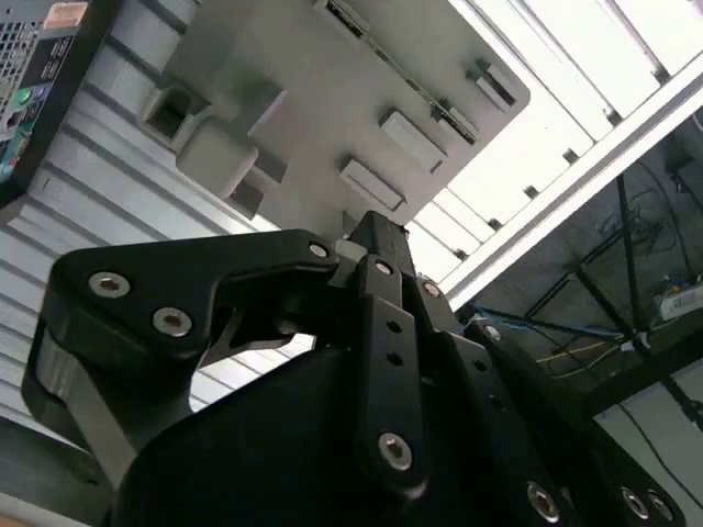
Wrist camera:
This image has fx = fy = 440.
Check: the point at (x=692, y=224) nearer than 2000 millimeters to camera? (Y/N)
Y.
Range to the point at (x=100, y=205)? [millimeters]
369
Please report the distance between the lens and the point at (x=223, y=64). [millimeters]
307
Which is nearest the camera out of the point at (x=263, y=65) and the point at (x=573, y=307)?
point at (x=263, y=65)
